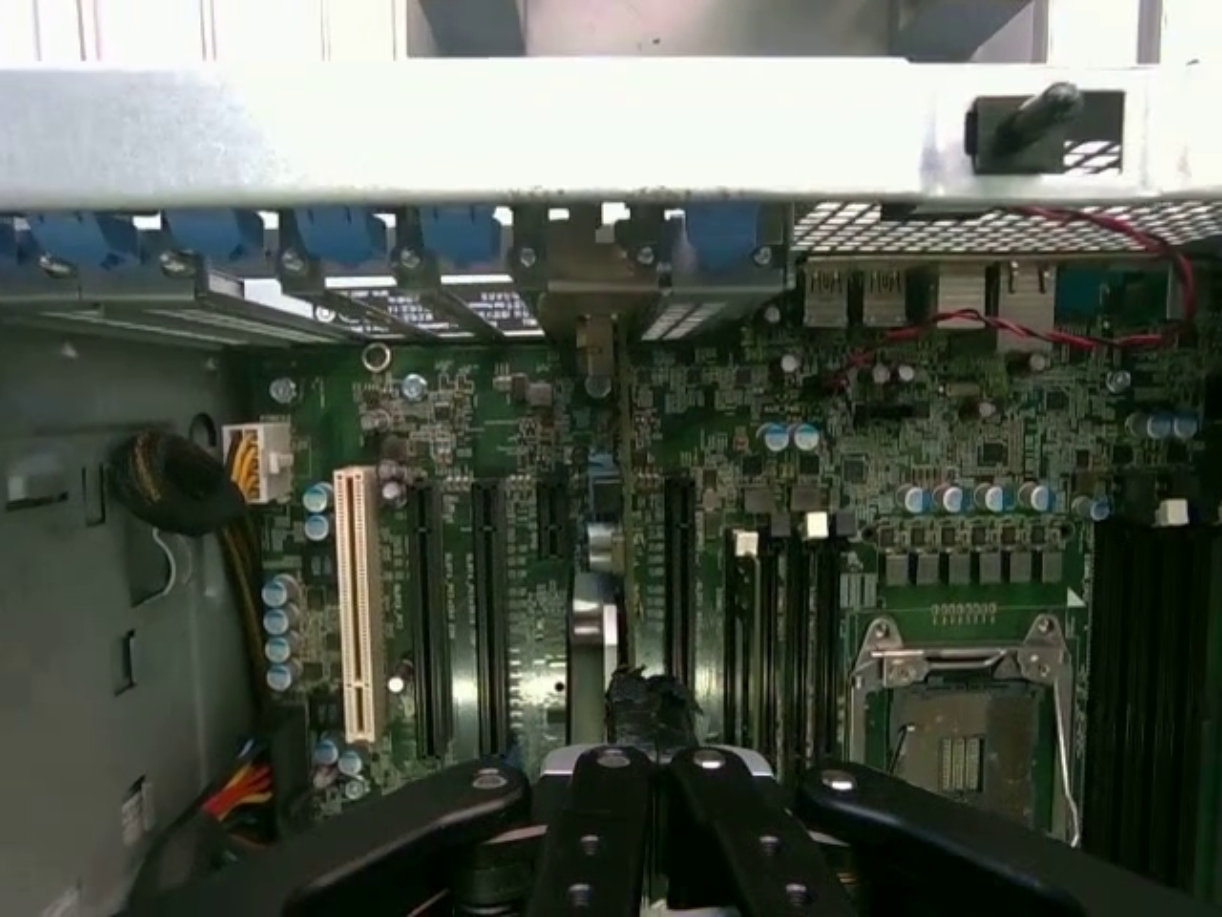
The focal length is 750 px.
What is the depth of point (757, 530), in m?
0.239
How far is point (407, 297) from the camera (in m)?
0.144
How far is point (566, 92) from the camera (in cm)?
8.8
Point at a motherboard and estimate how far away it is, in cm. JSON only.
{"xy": [816, 524], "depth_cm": 22.8}
